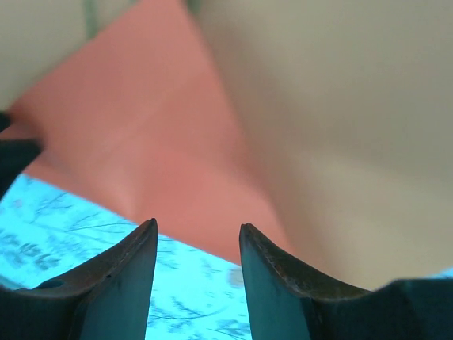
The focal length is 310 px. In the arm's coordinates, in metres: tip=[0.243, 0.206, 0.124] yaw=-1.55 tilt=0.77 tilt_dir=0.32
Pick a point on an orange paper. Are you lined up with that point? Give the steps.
Orange paper: at (133, 118)
Where the gripper would land, going straight down: (237, 194)
Gap right in the image ≈ -0.091 m
Gap up in the image ≈ 0.063 m
Image right, in the arm's axes = (cos(yaw), sin(yaw)) = (cos(-1.55), sin(-1.55)) = (0.021, -1.000)
Image up, in the arm's axes = (-sin(yaw), cos(yaw)) = (1.000, 0.021)
Move = gap right · image right + gap up · image up = -0.091 · (0.021, -1.000) + 0.063 · (1.000, 0.021) = (0.061, 0.092) m
Target = tip + move = (0.243, 0.206) + (0.061, 0.092) = (0.304, 0.298) m
Distance to move = √(0.061² + 0.092²) = 0.110 m
Lined up (within 0.02 m)? 0.110 ≥ 0.02, so no
